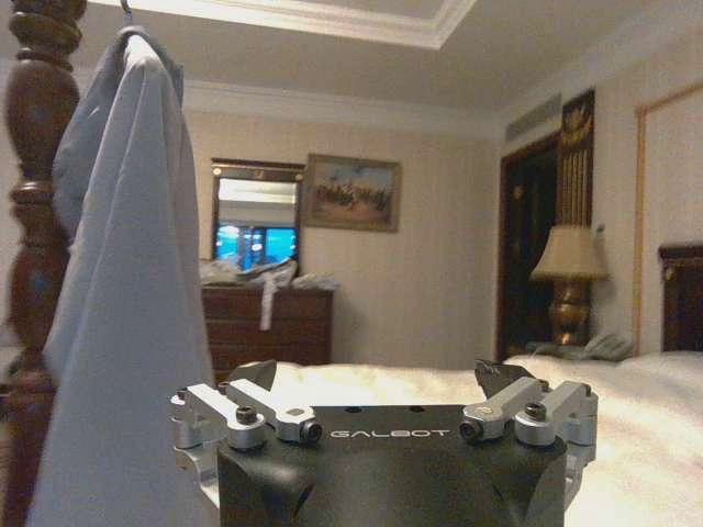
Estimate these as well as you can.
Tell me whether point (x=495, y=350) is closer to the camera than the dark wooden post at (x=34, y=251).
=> Nope.
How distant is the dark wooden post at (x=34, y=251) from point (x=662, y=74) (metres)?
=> Around 2.952 m.
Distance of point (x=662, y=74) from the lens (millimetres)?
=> Around 2346 mm.
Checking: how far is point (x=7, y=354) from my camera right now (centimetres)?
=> Around 273.7 cm.
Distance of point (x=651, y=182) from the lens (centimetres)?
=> Around 238.2 cm.
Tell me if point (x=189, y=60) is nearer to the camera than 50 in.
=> Nope.
